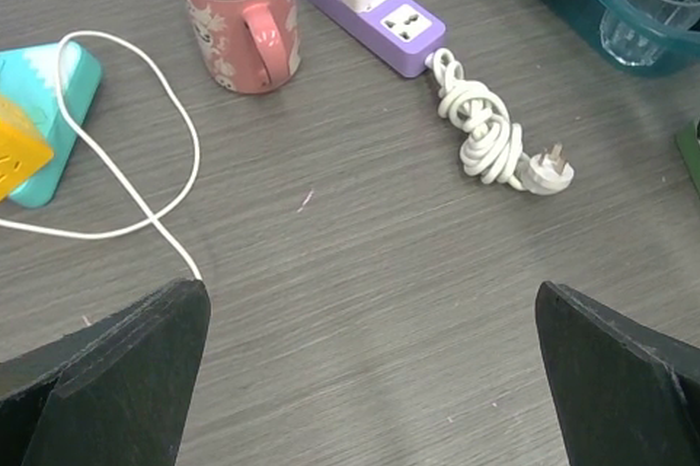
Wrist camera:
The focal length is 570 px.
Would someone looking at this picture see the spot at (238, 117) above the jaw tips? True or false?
True.
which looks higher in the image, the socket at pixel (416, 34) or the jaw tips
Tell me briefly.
The socket at pixel (416, 34) is higher in the image.
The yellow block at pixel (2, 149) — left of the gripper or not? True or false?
True
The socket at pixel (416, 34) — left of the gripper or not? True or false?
False
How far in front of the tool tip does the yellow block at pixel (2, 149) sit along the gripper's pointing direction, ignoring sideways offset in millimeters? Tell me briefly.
Something like 211 mm.
